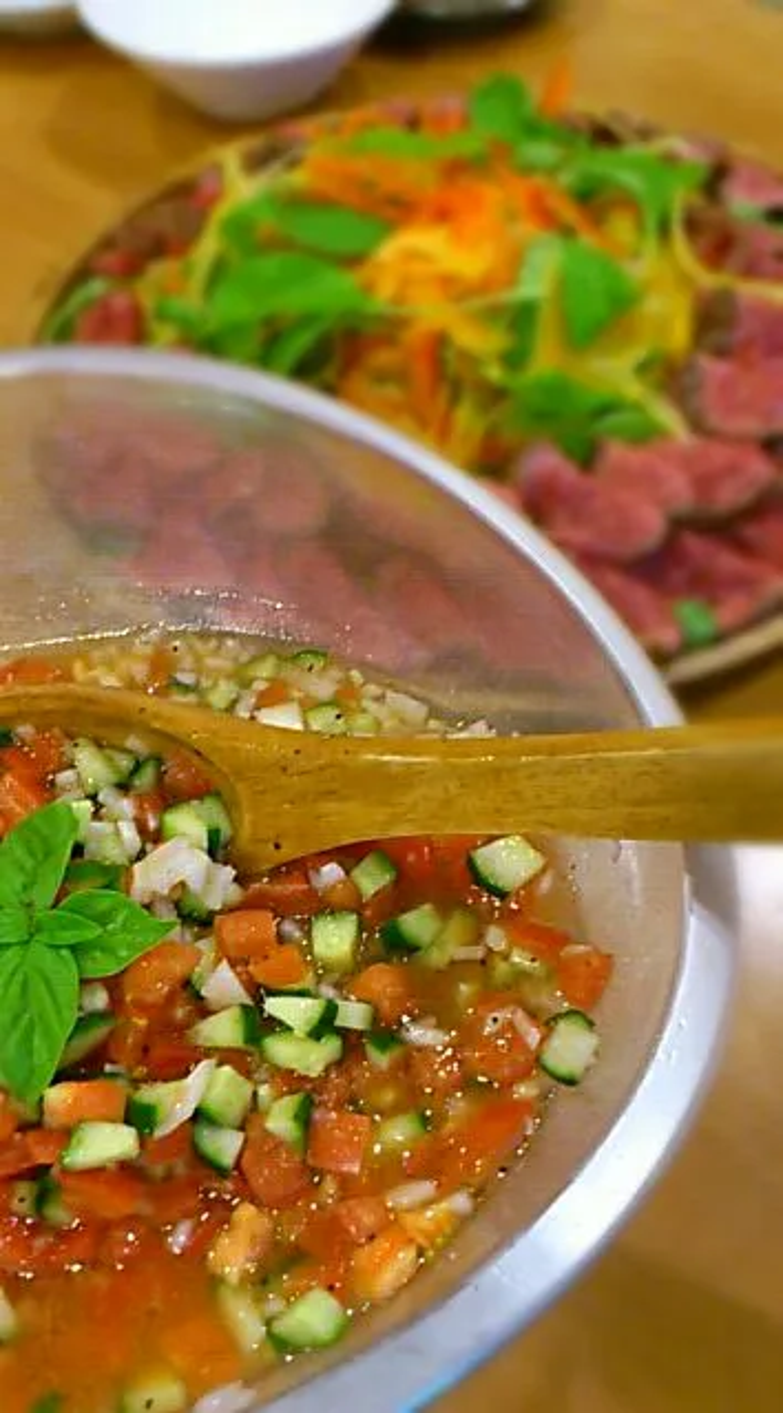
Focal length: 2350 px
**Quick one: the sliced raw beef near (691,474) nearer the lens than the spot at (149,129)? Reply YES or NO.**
YES

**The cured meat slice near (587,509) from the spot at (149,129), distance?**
30.6 cm

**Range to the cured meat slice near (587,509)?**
75.3 cm

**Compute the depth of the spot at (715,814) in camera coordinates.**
53.3 cm

